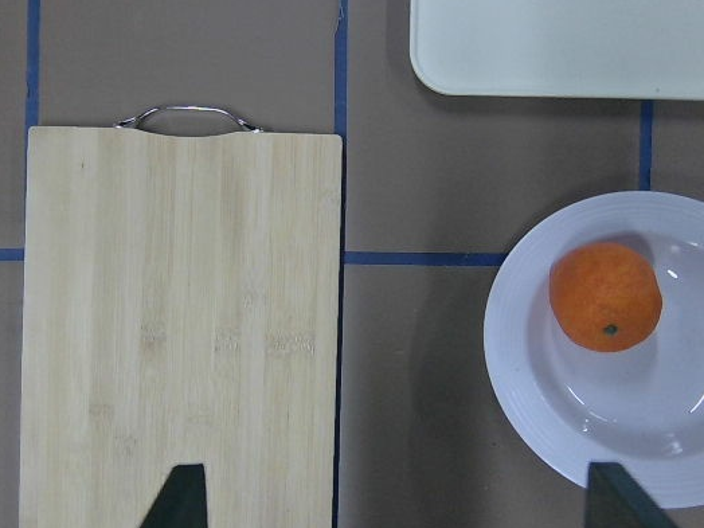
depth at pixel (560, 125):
0.492 meters.
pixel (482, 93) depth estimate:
0.480 meters.
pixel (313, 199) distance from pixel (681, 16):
0.322 meters.
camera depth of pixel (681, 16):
0.485 meters.
